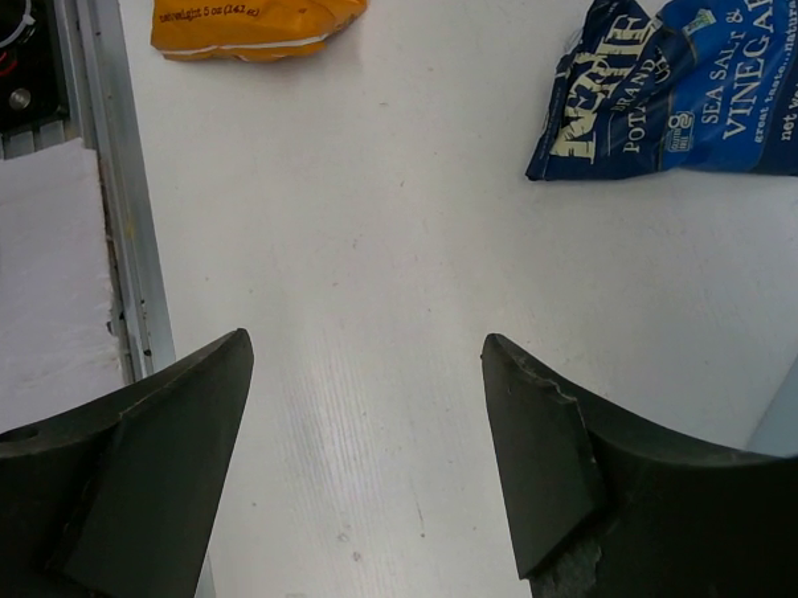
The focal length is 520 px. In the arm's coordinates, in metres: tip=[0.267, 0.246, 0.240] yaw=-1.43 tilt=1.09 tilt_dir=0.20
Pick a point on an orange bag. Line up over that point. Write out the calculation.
Orange bag: pixel (274, 9)
Spot straight below the gripper: (418, 372)
Gap right in the image ≈ -0.104 m
Gap up in the image ≈ 0.267 m
Image right, in the arm's axes = (cos(yaw), sin(yaw)) = (cos(-1.43), sin(-1.43)) = (0.140, -0.990)
Image up, in the arm's axes = (-sin(yaw), cos(yaw)) = (0.990, 0.140)
Move = gap right × image right + gap up × image up = -0.104 × (0.140, -0.990) + 0.267 × (0.990, 0.140) = (0.250, 0.140) m
Goal = tip + move = (0.267, 0.246) + (0.250, 0.140) = (0.517, 0.386) m
Length of the move = √(0.250² + 0.140²) = 0.287 m
Already lined up (within 0.02 m)? 0.287 ≥ 0.02, so no
